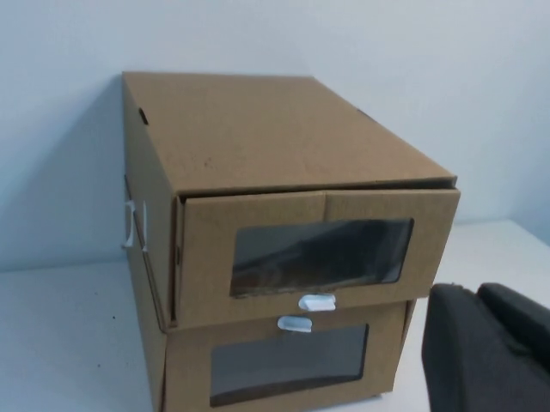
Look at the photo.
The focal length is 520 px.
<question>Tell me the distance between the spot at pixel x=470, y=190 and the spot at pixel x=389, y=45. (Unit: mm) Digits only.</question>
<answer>363</answer>
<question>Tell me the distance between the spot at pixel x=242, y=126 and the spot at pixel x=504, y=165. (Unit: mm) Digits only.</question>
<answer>656</answer>
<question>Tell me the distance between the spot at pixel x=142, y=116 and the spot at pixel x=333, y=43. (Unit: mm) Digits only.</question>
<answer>349</answer>
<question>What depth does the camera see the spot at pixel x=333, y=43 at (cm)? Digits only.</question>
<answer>76.3</answer>
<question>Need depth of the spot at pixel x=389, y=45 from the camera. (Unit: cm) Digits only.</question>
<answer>79.5</answer>
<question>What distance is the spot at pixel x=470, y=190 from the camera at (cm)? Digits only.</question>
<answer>100.6</answer>
